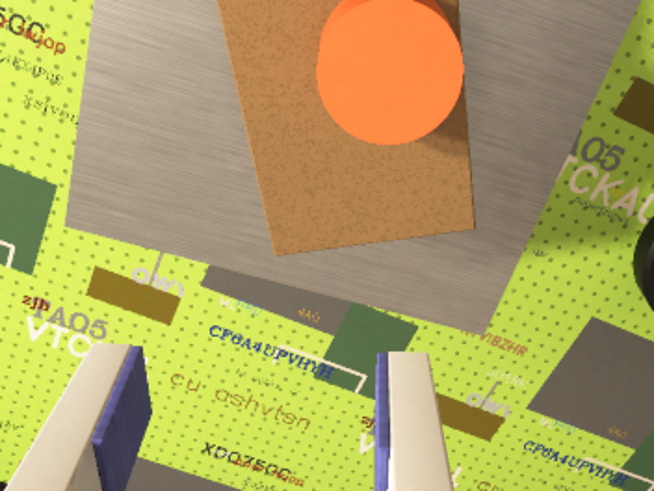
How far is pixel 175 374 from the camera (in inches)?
20.15

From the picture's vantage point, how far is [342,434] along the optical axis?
1.743ft

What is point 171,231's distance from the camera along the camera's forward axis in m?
0.464

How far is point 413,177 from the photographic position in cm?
33.8

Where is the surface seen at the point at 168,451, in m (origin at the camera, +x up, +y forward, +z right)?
(-0.142, 0.542, -0.109)

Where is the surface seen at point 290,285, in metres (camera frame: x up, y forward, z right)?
(-0.024, 0.478, -0.022)

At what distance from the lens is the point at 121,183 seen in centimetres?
45.1

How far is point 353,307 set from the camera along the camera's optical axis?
48.5 cm

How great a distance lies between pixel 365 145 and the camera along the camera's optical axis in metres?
0.332

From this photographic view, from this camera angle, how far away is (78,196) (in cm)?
45.5
